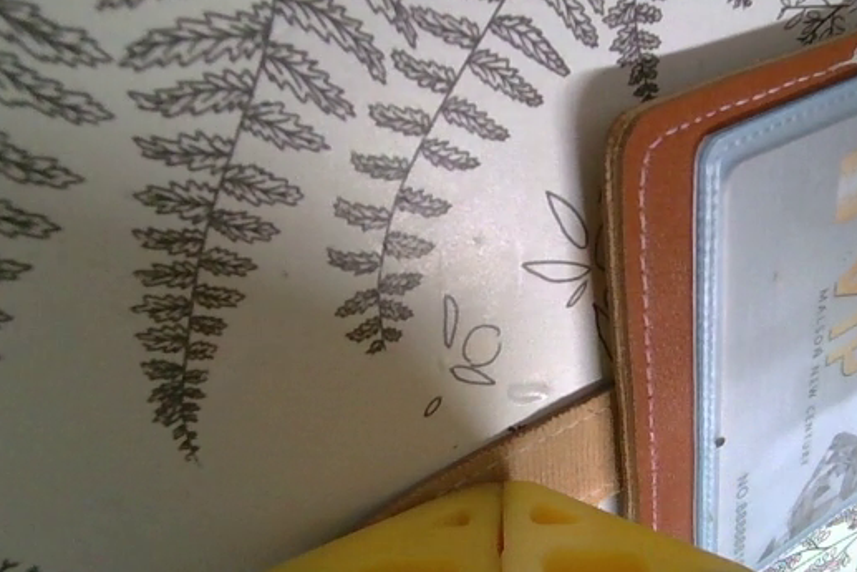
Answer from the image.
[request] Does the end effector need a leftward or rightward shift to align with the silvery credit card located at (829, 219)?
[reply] right
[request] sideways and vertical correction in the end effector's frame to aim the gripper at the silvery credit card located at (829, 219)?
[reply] right 4.9cm / up 3.8cm
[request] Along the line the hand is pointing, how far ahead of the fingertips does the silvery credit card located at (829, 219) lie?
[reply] 2.0cm
